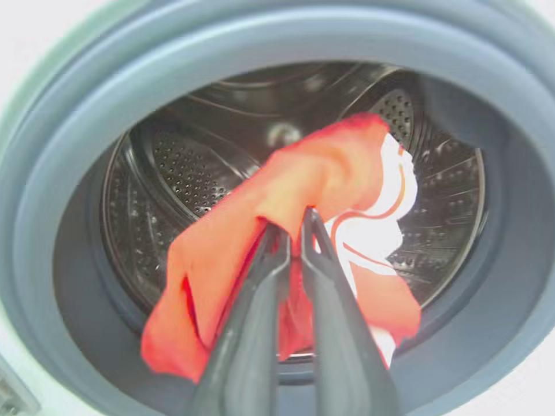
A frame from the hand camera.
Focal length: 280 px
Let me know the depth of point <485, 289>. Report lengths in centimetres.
~21.5 centimetres
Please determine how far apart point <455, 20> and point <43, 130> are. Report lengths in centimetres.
~14.8 centimetres
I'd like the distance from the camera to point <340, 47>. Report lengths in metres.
~0.092 metres
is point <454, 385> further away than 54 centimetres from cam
No
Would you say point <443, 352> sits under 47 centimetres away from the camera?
Yes
